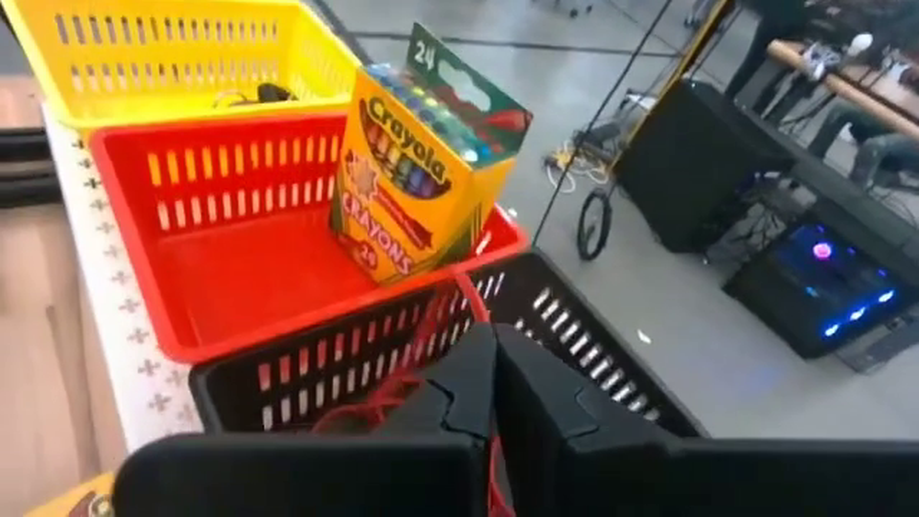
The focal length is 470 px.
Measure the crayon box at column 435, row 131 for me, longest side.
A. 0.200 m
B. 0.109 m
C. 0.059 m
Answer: B
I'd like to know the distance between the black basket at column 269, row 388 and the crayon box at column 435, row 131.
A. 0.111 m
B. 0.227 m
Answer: A
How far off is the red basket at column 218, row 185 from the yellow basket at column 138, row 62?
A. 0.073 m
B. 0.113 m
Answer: B
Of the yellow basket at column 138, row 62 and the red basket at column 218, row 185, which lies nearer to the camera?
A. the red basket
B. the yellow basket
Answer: A
